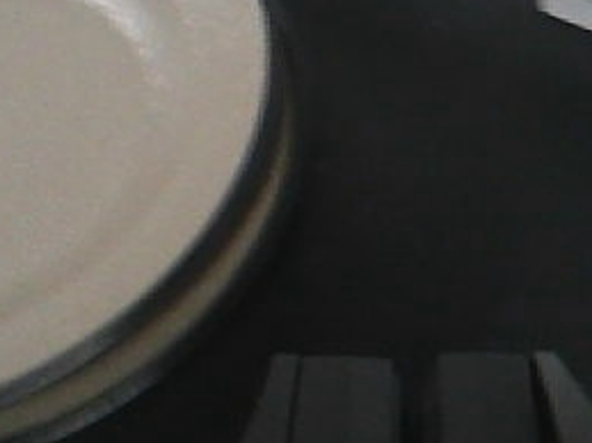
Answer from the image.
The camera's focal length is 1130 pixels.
How far does pixel (252, 183) lie from the point of view of this shot? [mm] Leave out the unit.
362
Distance of pixel (35, 186) from the lens? [mm] Leave out the unit.
399
depth check: pixel (44, 316) vs pixel (291, 284), which is farther
pixel (291, 284)
Is pixel (268, 126) nearer than 300 millimeters to the camera or not?
no
distance camera pixel (540, 69)
[mm] Leave out the unit.
447
